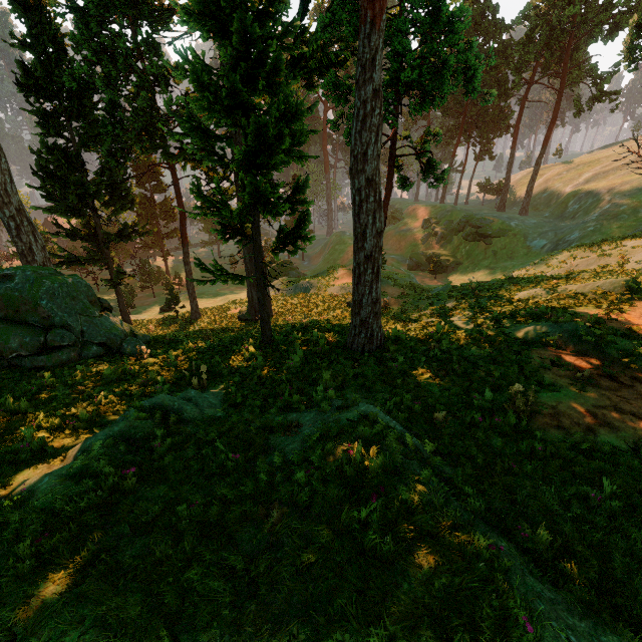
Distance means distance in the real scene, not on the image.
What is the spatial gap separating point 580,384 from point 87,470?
1033 cm

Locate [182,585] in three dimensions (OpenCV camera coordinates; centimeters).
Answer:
(-135, 257, 313)

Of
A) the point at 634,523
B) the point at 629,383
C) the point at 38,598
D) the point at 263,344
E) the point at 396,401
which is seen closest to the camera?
the point at 38,598

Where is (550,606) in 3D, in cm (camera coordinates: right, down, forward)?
(220, 274, 308)

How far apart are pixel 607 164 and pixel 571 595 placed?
2666 inches

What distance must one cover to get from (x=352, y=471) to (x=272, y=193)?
8770 millimetres

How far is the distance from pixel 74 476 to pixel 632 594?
280 inches

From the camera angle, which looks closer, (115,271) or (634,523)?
(634,523)

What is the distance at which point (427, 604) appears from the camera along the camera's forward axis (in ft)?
9.00

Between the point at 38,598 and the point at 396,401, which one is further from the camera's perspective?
the point at 396,401

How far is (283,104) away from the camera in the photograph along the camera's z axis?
9359 millimetres

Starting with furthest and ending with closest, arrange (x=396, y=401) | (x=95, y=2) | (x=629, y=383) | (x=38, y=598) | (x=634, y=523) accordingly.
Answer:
(x=95, y=2)
(x=629, y=383)
(x=396, y=401)
(x=634, y=523)
(x=38, y=598)

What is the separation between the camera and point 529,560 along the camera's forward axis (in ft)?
12.2

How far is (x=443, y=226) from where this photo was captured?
168 ft

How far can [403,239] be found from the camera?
55156 millimetres

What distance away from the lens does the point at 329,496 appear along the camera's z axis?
12.6ft

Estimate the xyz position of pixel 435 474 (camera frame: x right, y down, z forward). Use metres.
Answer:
(1.62, 2.17, 4.52)

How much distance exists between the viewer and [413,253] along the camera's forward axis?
49.7m

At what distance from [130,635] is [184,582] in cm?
50

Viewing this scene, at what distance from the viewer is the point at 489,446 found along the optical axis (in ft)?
19.4

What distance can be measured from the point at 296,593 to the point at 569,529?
375 centimetres

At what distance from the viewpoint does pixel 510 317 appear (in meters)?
12.2

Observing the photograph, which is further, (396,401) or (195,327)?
(195,327)
